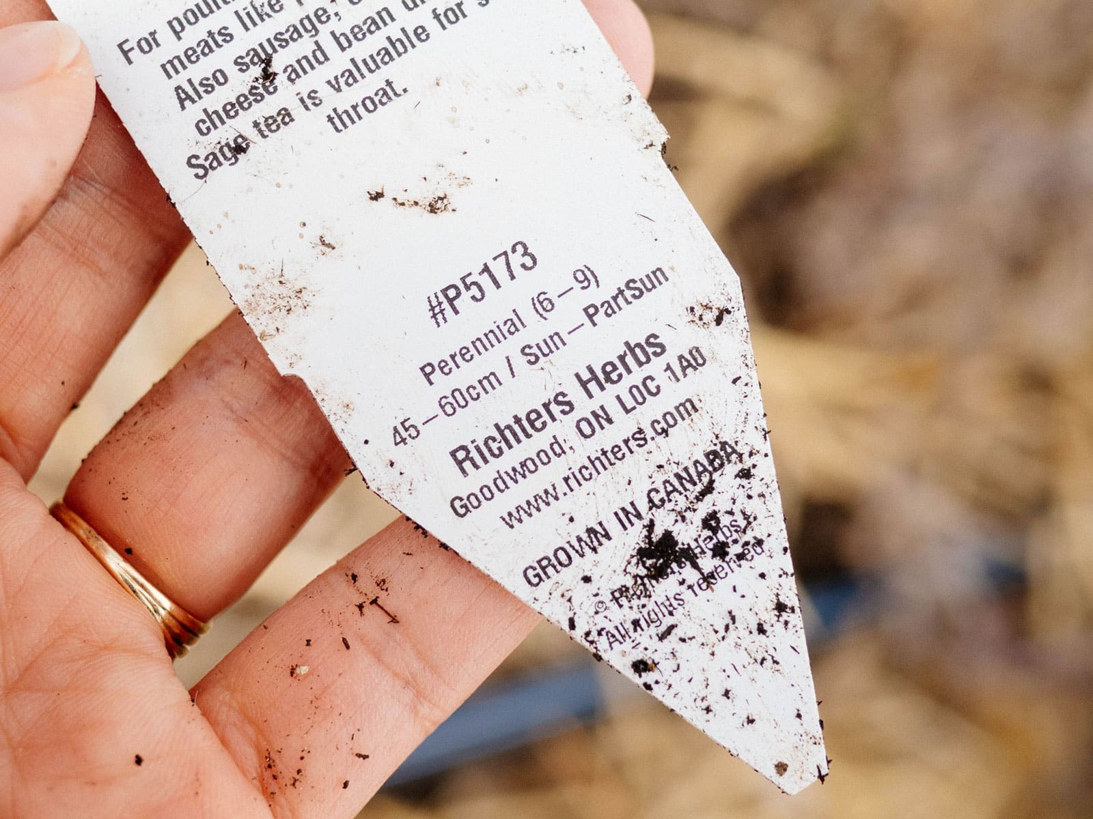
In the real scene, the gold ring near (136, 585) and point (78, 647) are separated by 0.01 meters, point to point.
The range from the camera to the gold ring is 0.10 meters.
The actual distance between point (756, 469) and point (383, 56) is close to 0.05 meters.
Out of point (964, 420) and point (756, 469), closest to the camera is point (756, 469).
